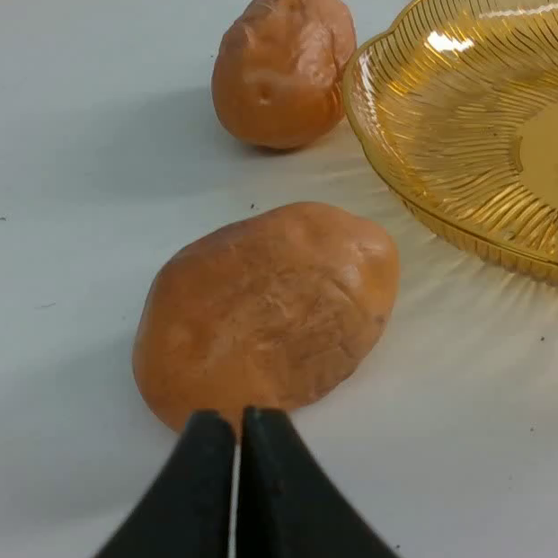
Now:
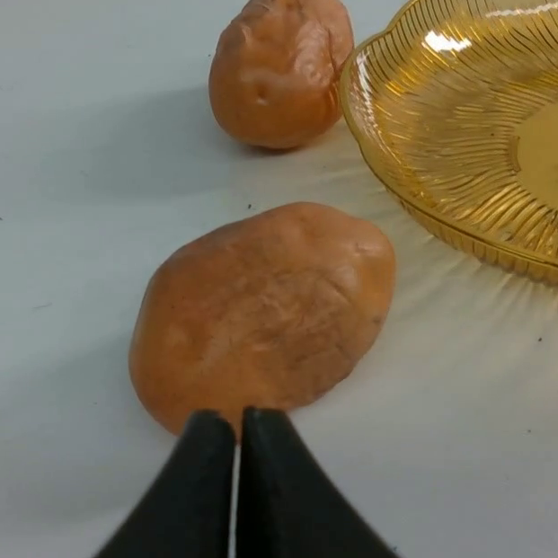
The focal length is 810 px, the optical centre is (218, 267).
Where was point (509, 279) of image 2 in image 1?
[511, 278]
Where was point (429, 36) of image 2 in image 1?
[432, 36]
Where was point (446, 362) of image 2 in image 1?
[448, 361]
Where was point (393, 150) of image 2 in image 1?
[395, 150]
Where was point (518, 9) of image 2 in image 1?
[520, 9]
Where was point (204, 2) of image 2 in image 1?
[207, 2]
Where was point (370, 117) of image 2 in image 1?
[373, 117]
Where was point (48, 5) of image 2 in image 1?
[52, 6]
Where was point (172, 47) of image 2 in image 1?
[175, 47]
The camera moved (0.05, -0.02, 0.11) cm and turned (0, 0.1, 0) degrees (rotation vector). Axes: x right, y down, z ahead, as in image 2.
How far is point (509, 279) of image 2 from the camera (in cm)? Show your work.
Same point in image 1: (511, 278)
Lens distortion: small
Without the rotation = (511, 278) rotated by (0, -0.1, 0) degrees = (509, 278)
Shift in y = 278 - 279 = -1 px, too small to triangulate
Estimated depth ≈ 31.3 cm
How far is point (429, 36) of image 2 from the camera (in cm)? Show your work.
Same point in image 1: (432, 36)
Lens distortion: small
Without the rotation = (432, 36) rotated by (0, -0.1, 0) degrees = (430, 36)
Shift in x = 430 - 429 = 1 px, too small to triangulate
Estimated depth ≈ 38.5 cm
